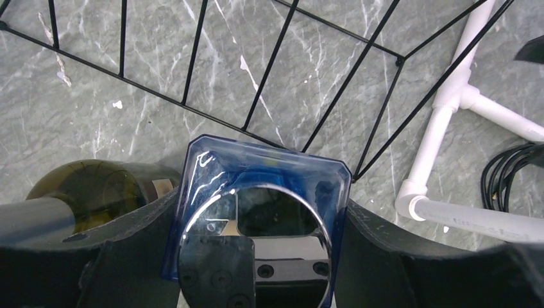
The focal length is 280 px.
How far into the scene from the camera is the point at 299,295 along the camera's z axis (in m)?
0.094

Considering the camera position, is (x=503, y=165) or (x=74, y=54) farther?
(x=503, y=165)

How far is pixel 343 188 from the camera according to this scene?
0.359ft

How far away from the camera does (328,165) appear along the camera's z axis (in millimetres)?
111

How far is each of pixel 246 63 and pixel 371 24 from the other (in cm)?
20.1

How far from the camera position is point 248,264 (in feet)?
0.308

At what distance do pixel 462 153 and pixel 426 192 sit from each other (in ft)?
0.279

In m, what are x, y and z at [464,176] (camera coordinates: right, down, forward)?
(0.299, 0.033, 0.424)

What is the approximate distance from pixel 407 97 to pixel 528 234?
9.85 inches

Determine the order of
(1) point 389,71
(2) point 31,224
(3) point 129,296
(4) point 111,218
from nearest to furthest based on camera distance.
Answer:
(3) point 129,296
(2) point 31,224
(4) point 111,218
(1) point 389,71

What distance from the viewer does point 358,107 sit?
409 millimetres

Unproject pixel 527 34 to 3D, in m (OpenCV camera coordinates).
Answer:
(0.421, -0.199, 0.453)

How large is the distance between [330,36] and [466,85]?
0.690 ft

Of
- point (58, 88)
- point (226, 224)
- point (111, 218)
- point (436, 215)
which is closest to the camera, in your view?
point (226, 224)

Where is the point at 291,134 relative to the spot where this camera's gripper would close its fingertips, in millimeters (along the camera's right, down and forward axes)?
(35, -48, 245)

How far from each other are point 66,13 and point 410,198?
527 millimetres

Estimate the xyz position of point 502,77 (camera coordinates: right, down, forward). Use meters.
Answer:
(0.374, -0.127, 0.442)

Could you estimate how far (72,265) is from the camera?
2.08 inches

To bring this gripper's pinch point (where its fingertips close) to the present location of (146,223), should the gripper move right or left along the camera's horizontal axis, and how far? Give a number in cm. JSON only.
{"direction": "left", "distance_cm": 3.3}

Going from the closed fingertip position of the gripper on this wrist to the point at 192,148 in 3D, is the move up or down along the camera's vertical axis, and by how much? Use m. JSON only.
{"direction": "up", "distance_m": 0.020}

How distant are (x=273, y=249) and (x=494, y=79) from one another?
1.708 feet

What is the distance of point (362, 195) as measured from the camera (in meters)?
0.402

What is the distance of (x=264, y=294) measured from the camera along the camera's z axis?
0.303 feet

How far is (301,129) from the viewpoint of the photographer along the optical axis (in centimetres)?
39.6

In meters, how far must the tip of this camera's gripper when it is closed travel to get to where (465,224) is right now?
0.245

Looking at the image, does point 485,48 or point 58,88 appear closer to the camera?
point 58,88

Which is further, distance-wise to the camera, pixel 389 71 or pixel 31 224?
pixel 389 71
